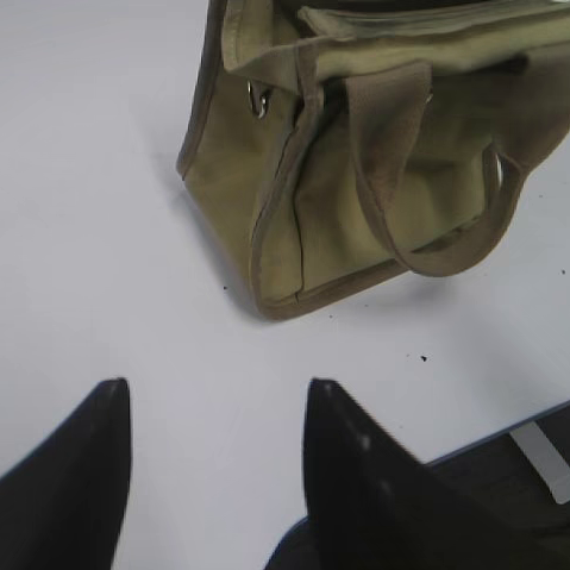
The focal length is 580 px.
**Report the distance the bag at 359,179 lies ahead of the fingertips along the gripper's heading. A rough figure will do.**
About 0.20 m.

**Would a move to the left bring the gripper in line with the bag at 359,179? Write 1 for yes and 0 for no.**
0

